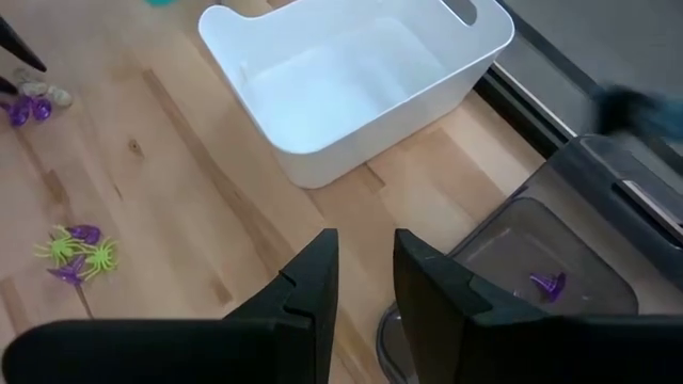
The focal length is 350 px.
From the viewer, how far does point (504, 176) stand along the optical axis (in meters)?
0.29

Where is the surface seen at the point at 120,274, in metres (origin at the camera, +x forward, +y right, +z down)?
(0.250, -0.160, 0.061)

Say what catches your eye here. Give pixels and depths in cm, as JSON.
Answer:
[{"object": "dark grey bin", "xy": [555, 240], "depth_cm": 26.8}]

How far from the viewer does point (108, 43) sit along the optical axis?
326 mm

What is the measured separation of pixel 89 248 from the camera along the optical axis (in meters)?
0.26

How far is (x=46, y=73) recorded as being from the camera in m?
0.31

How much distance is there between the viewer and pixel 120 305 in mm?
242

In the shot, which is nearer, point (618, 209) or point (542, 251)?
point (618, 209)

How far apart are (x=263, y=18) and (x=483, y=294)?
269mm

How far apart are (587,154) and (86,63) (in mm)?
415

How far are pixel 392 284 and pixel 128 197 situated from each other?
0.706ft

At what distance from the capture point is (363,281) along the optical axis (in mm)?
254

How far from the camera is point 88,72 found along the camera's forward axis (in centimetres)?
31.3

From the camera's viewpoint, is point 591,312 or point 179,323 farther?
point 591,312

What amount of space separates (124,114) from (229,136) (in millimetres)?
96

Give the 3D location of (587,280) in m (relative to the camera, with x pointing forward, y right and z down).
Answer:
(0.256, 0.185, 0.067)

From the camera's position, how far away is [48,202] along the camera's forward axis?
0.27m
